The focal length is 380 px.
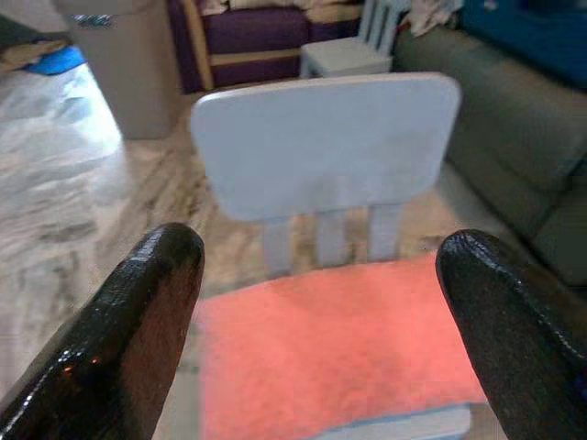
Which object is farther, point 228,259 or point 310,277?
point 228,259

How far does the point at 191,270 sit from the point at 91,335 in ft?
0.116

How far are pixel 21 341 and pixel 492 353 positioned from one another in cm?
117.1

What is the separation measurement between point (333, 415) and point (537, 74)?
3.091 feet

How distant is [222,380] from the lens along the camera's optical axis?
501 mm

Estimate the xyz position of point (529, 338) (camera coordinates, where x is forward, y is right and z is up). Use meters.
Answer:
(0.067, 0.043, -0.021)

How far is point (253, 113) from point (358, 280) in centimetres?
30.0

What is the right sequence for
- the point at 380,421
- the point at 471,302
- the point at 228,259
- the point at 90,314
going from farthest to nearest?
the point at 228,259
the point at 380,421
the point at 471,302
the point at 90,314

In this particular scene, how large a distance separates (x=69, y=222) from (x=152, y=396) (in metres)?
1.372

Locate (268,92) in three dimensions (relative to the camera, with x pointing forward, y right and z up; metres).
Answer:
(0.460, -0.034, 0.159)

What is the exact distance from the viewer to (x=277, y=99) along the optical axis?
465 millimetres

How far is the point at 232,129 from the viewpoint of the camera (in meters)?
0.477

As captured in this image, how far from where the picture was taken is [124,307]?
6.5 centimetres

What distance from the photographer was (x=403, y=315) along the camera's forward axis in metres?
0.540

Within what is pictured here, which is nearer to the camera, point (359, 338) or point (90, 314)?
point (90, 314)

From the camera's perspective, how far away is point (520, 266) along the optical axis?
78 mm

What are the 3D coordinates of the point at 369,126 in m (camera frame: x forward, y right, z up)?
(0.500, 0.099, 0.128)

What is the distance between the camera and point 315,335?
52.7 cm

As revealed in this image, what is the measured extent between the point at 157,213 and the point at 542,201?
3.737 feet

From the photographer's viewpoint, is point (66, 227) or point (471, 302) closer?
point (471, 302)

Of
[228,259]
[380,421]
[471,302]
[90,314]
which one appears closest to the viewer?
[90,314]

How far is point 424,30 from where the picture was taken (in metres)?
1.274

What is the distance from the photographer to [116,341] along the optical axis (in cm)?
6.0
